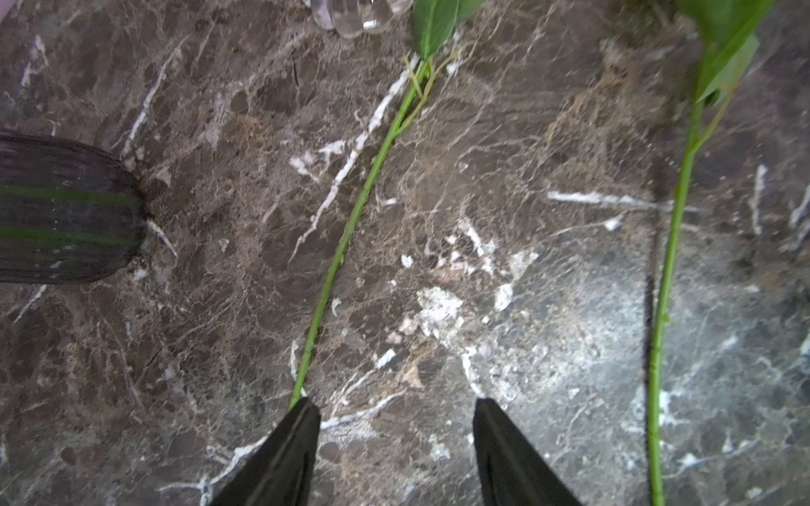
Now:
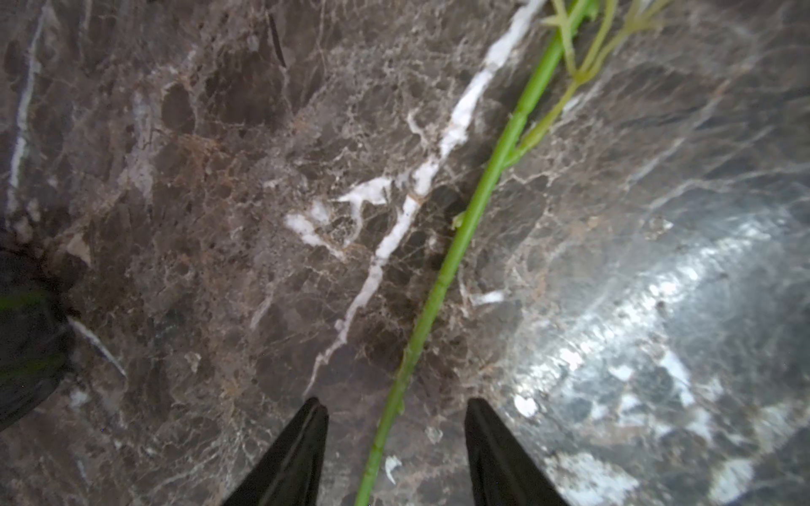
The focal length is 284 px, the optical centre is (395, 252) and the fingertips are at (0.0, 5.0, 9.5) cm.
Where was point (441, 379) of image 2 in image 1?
[365, 248]
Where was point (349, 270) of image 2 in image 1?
[320, 188]
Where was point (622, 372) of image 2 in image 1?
[451, 239]
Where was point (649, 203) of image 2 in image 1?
[458, 156]
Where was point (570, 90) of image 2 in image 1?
[420, 104]
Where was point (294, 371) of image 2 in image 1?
[284, 247]
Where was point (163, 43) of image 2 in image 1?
[238, 71]
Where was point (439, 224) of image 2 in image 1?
[367, 164]
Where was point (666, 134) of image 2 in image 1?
[463, 126]
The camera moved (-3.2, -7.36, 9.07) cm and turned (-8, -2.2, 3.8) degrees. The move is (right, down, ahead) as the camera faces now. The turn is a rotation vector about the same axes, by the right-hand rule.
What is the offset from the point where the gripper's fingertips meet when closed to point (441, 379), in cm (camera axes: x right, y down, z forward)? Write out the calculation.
Same point in image 1: (365, 248)
Lens distortion: small
With the camera's turn undone = (365, 248) rotated by (8, 2.2, -3.8) degrees = (374, 210)
Disparity in y = 210 − 379 = -169 px
Pixels from centre = 210 − 252 = -42 px
Depth = (focal length × move down − pixels from centre × move ahead) / disparity = (284 × (-7.36) − (-42) × 9.07) / (-169) = (-2090.24 − (-380.94)) / (-169) = -1709.3 / (-169) = 10.1 cm
Right of the camera ≈ 1.7 cm
Down from the camera ≈ 4.3 cm
Offset = (right, down, depth) − fingertips = (1.7, 4.3, 10.1) − (0.0, 5.0, 9.5) = (1.7, -0.7, 0.6) cm
Between the fingers? maybe
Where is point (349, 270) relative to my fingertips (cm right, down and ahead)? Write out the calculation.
Same point in image 1: (320, 188)
Lens distortion: small
With the camera's turn undone = (320, 188) rotated by (8, 2.2, -3.8) degrees = (323, 151)
Disparity in y = 151 − 270 = -119 px
Pixels from centre = 151 − 252 = -101 px
Depth = (focal length × move down − pixels from centre × move ahead) / disparity = (284 × (-7.36) − (-101) × 9.07) / (-119) = (-2090.24 − (-916.07)) / (-119) = -1174.17 / (-119) = 9.9 cm
Right of the camera = (x − centre x) × depth / focal length = (349 − 395) × 9.9 / 284 = -1.6 cm
Down from the camera = (y − centre y) × depth / focal length = (270 − 252) × 9.9 / 284 = 0.6 cm
Offset = (right, down, depth) − fingertips = (-1.6, 0.6, 9.9) − (0.0, 5.0, 9.5) = (-1.6, -4.4, 0.4) cm
Between the fingers? no
